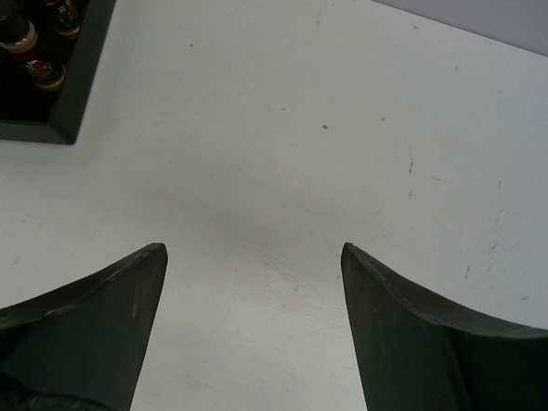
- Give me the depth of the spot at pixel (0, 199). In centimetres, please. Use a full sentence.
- The estimated depth of the spot at pixel (0, 199) from the camera is 39.6 centimetres.
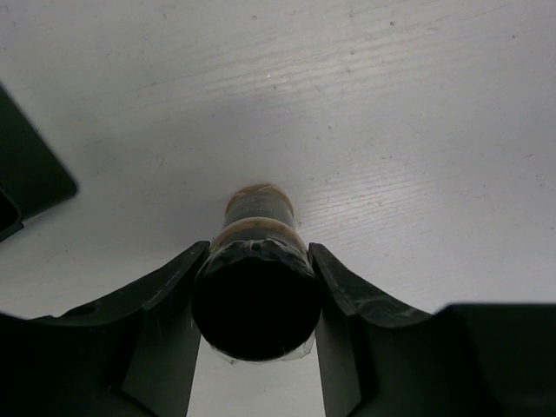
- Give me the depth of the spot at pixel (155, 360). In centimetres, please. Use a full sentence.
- The estimated depth of the spot at pixel (155, 360) from the camera is 8.1 centimetres.
